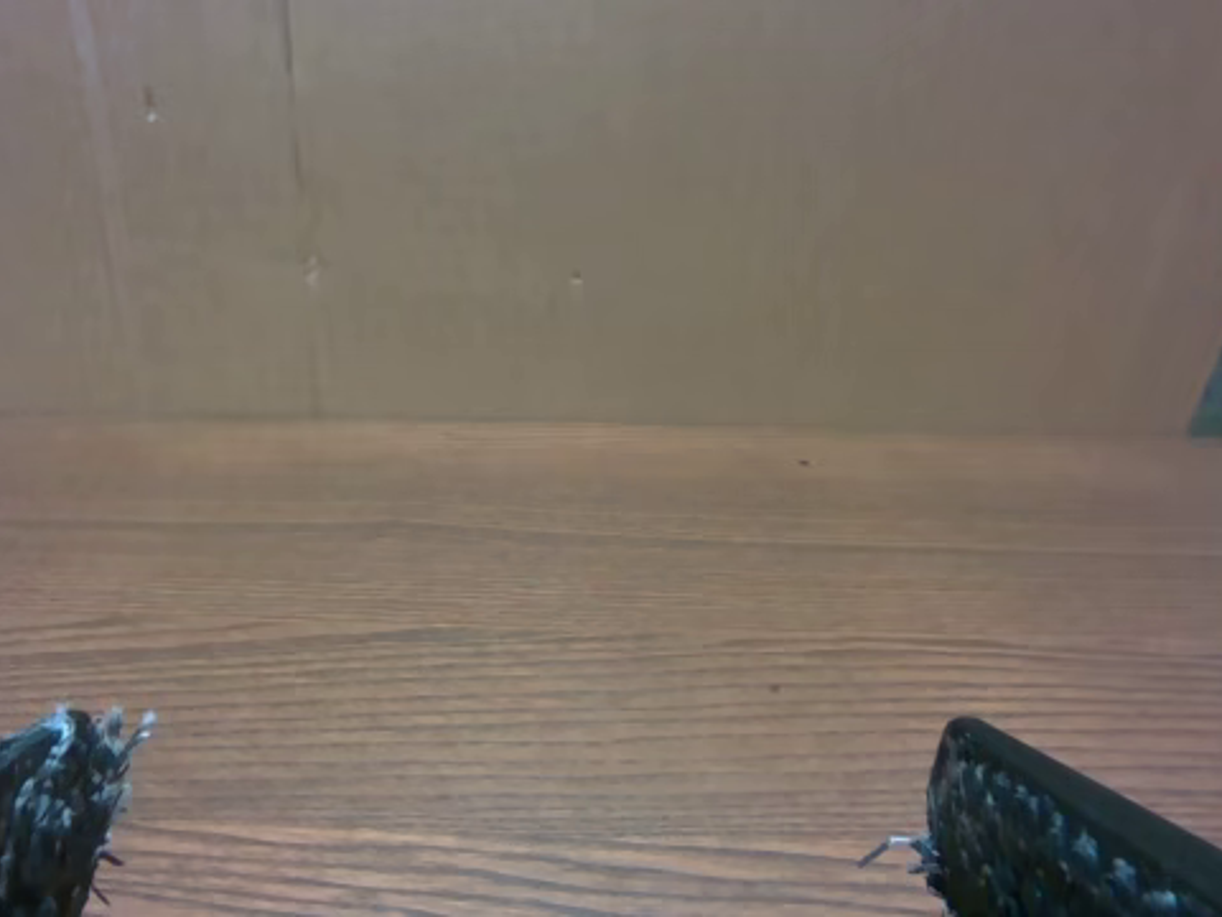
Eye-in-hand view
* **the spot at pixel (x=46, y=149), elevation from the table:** 19.6 cm
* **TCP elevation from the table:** 18.2 cm
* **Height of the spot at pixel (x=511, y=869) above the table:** 0.0 cm
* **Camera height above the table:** 25.5 cm
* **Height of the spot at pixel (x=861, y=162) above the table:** 19.2 cm
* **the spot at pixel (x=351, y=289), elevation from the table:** 10.0 cm
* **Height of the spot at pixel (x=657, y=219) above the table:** 15.2 cm
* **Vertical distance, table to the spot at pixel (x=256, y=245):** 13.1 cm
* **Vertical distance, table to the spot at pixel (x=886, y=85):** 23.9 cm
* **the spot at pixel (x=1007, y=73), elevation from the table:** 24.8 cm
